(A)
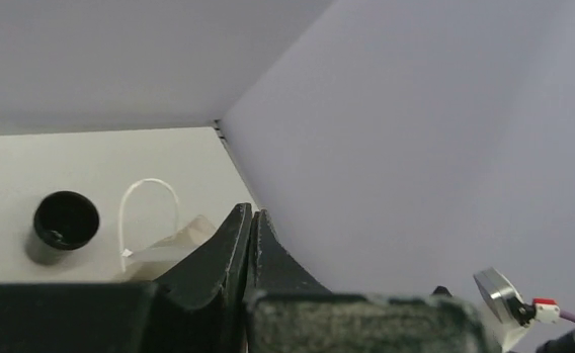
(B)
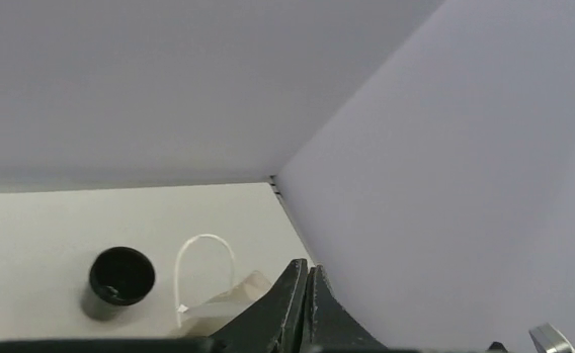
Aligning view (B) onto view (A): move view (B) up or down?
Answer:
Up.
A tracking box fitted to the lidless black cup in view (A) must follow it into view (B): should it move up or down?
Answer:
Down.
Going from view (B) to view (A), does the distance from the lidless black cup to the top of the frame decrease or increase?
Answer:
Decrease.
